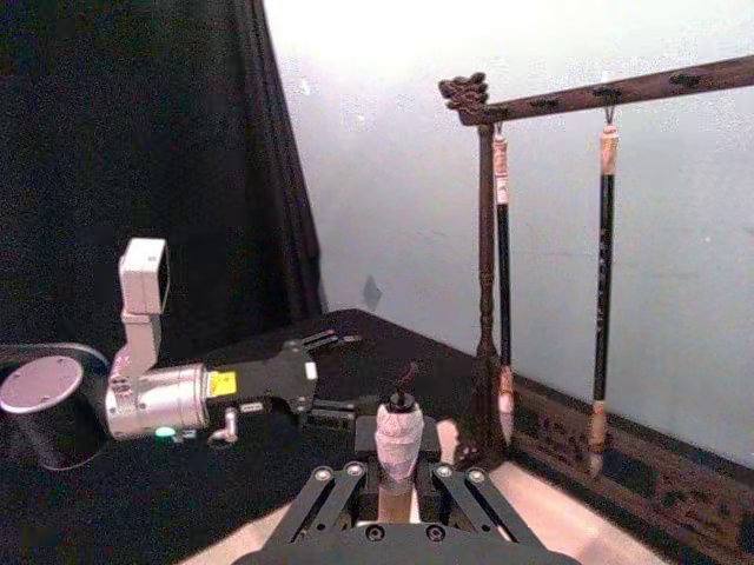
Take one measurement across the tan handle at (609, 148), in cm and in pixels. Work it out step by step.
Real size ≈ 2.9 cm
Opposite edges: (609, 125), (609, 174)
Apparent size = 174 - 125 = 49 px
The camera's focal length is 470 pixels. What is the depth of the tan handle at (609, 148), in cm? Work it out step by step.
Depth = focal length · real size / apparent size = 470 · 2.9 / 49 = 27.8 cm
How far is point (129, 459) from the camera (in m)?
0.547
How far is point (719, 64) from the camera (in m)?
0.224
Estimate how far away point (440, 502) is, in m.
0.134
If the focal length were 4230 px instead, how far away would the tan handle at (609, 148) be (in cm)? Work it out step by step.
Depth = focal length · real size / apparent size = 4230 · 2.9 / 49 = 250.3 cm
